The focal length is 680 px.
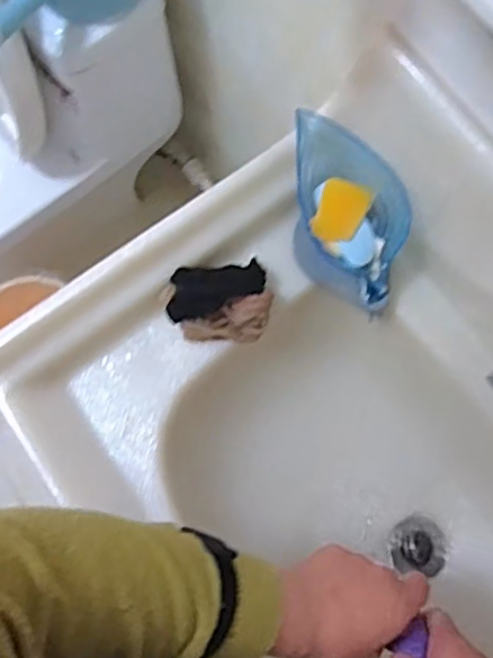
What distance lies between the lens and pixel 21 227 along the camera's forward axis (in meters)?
1.106

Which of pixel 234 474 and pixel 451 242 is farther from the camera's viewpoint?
pixel 234 474

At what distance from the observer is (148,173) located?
4.608 ft

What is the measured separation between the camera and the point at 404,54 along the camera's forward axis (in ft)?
1.772

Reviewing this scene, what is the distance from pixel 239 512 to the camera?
709 millimetres

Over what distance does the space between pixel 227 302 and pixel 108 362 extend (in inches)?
4.88

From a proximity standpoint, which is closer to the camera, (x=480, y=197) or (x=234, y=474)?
(x=480, y=197)

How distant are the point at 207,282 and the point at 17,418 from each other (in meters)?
0.205

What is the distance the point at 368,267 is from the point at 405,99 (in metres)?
0.146

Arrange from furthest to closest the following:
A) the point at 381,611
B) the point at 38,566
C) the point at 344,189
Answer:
the point at 344,189 > the point at 381,611 > the point at 38,566

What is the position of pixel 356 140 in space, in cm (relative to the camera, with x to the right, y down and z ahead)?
(9.6, -16.6, 58.7)

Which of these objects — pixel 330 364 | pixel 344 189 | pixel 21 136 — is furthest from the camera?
pixel 21 136

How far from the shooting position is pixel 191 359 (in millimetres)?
636

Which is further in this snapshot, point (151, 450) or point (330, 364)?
point (330, 364)

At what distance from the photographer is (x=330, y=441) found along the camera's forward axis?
0.704 m

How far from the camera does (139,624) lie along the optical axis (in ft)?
1.147

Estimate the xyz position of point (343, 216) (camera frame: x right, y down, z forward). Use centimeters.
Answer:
(8.4, -9.9, 58.9)

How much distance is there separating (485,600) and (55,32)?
0.831m

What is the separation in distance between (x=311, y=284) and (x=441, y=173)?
0.519 ft

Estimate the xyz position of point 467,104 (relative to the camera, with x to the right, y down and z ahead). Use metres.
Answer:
(0.172, -0.176, 0.522)

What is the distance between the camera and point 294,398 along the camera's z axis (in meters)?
0.697

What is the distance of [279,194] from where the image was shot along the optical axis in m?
0.621

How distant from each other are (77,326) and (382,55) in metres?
0.352
